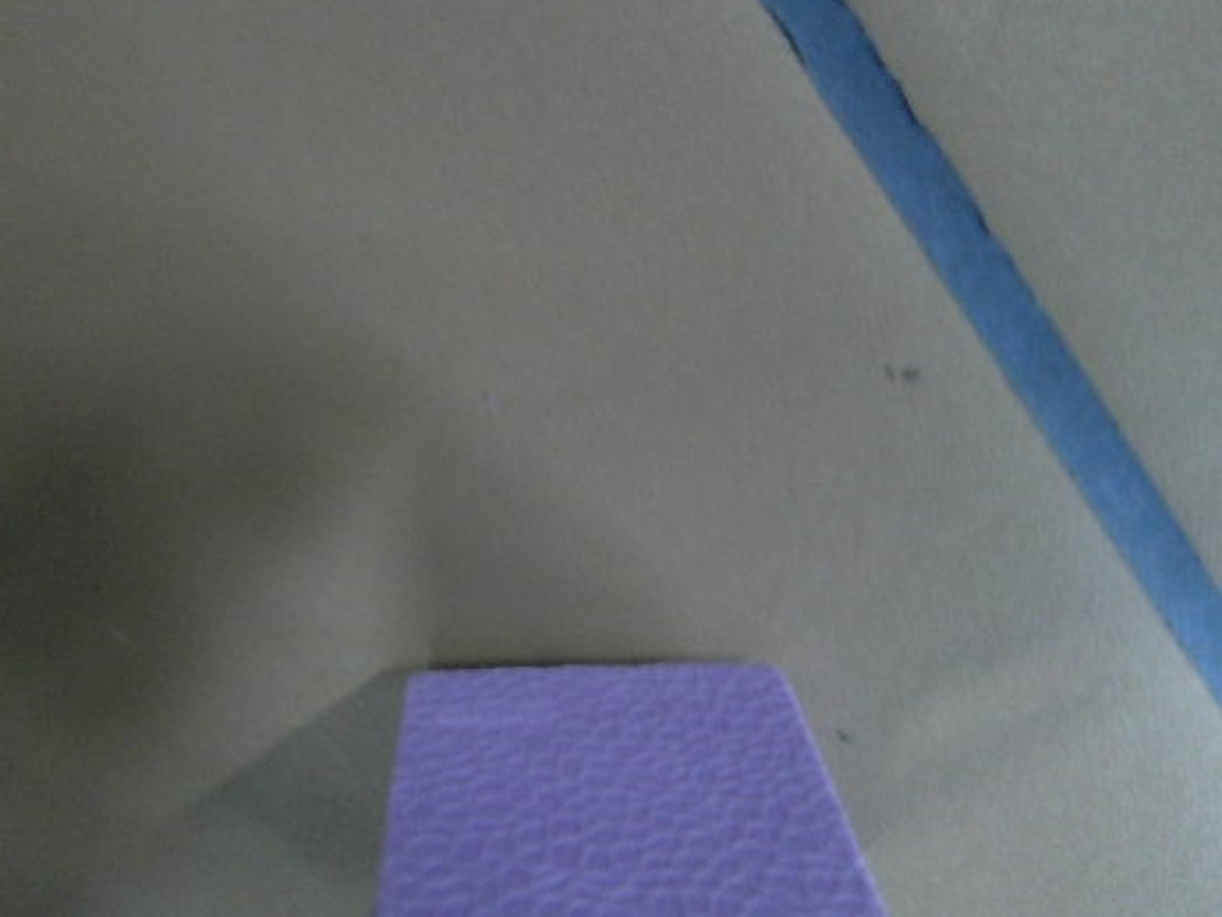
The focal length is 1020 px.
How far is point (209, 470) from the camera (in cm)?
16.7
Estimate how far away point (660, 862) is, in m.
0.129
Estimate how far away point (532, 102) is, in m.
0.151
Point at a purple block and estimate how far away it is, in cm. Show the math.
Pixel: (658, 794)
Edges: (392, 795), (833, 795)
Size in the image = 833 - 392 = 441 px
Real size ≈ 6.1 cm
Distance = focal length * real size / size in the image = 1020 * 6.1 / 441 = 14.1 cm
